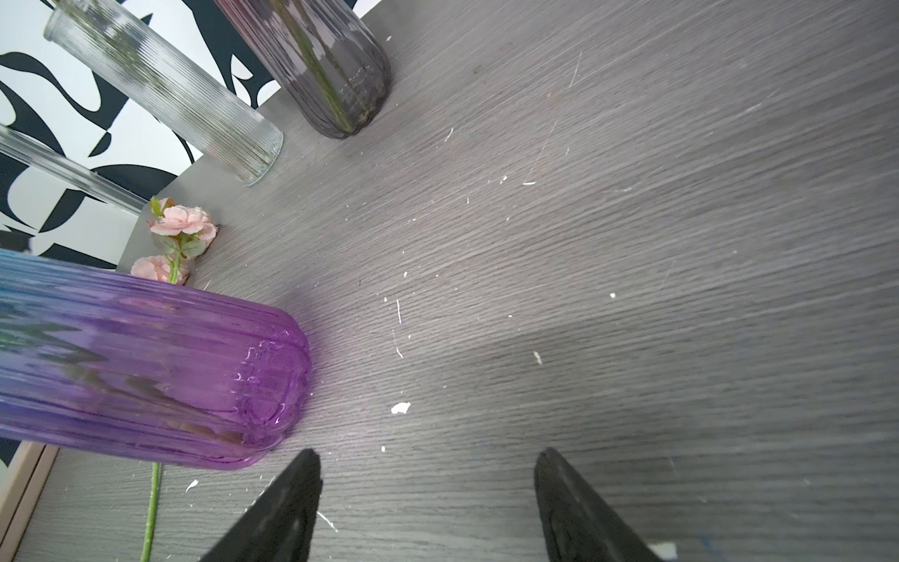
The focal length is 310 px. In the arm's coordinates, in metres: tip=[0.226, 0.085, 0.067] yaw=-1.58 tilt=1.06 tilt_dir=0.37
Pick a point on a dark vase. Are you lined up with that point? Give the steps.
Dark vase: at (330, 63)
Spot straight below the gripper: (505, 460)
Error right in the image ≈ -0.094 m
Error up in the image ≈ 0.272 m
Image right, in the arm's axes = (cos(yaw), sin(yaw)) = (cos(-1.58), sin(-1.58)) = (-0.009, -1.000)
Image up, in the arm's axes = (-sin(yaw), cos(yaw)) = (1.000, -0.009)
Move = error right × image right + error up × image up = -0.094 × (-0.009, -1.000) + 0.272 × (1.000, -0.009) = (0.273, 0.092) m
Target = tip + move = (0.226, 0.085) + (0.273, 0.092) = (0.499, 0.177) m
Length of the move = √(0.273² + 0.092²) = 0.288 m
Lined up (within 0.02 m)? 0.288 ≥ 0.02, so no
